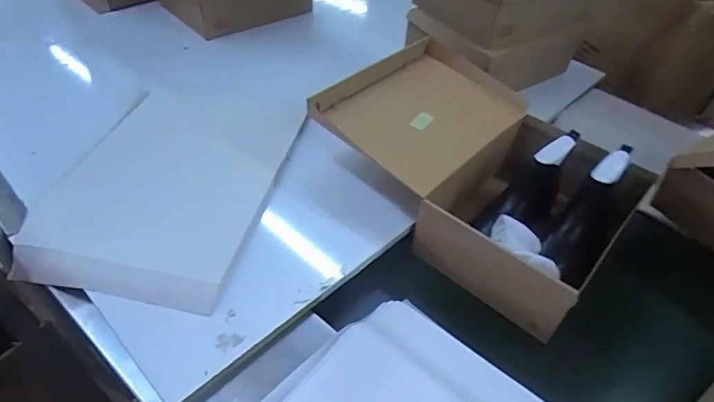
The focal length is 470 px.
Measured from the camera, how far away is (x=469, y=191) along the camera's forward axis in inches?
34.08

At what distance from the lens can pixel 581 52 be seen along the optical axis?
1403 millimetres

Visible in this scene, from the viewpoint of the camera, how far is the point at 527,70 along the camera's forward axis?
1.099m

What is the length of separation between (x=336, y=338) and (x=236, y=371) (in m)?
0.136

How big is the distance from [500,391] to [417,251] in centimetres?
26.0

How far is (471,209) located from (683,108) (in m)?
0.907

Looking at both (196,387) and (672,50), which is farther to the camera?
(672,50)

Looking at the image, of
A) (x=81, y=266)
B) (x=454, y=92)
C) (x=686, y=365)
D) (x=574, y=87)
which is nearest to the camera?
(x=81, y=266)

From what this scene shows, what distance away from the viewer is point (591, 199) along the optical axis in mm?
754

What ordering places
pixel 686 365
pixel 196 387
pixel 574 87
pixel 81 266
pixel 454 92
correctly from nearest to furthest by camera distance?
pixel 196 387
pixel 81 266
pixel 686 365
pixel 454 92
pixel 574 87

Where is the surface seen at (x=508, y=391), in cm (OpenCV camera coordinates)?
(19.0, 23.9, 58.5)

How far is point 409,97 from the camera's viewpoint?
0.915 metres

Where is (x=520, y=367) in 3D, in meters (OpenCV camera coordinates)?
(0.276, 0.281, 0.785)

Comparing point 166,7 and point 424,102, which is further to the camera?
point 166,7

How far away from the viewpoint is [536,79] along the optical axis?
3.771ft

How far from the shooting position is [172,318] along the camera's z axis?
0.627 metres

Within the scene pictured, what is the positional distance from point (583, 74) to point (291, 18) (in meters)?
0.792

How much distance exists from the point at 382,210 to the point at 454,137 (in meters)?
0.247

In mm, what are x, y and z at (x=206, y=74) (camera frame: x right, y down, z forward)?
(-424, -356, 1309)

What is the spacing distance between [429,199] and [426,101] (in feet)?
0.906

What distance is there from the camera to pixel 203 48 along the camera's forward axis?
121.0 centimetres

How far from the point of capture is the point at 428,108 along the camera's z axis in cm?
92.4

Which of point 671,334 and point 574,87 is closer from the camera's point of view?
point 671,334
